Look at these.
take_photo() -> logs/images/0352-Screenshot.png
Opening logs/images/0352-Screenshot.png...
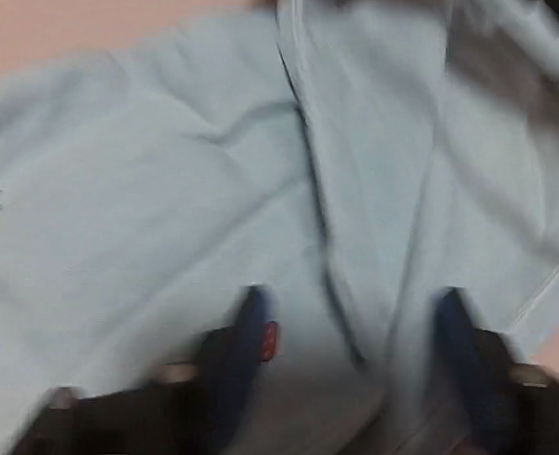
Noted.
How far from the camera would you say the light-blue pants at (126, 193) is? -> ~0.139 m.
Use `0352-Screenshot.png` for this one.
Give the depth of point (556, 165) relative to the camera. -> ~0.144 m.
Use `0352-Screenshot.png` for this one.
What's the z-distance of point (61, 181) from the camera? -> ~0.142 m.
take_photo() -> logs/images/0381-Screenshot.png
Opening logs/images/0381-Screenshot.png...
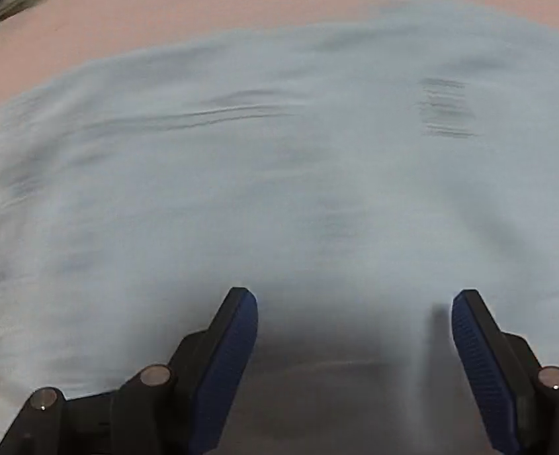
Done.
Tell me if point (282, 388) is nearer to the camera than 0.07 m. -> No.
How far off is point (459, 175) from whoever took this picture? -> ~0.141 m.
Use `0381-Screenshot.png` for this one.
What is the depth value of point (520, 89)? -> ~0.161 m.
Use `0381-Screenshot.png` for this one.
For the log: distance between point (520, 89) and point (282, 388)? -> ~0.167 m.
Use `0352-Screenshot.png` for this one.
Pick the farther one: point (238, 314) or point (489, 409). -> Point (238, 314).
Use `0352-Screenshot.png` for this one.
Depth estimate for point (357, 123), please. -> ~0.153 m.
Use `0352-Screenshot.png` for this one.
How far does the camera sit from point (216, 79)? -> ~0.168 m.
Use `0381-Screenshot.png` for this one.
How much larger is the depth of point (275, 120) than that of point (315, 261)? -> ~0.030 m.
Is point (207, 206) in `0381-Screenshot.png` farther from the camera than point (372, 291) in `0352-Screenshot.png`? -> Yes.
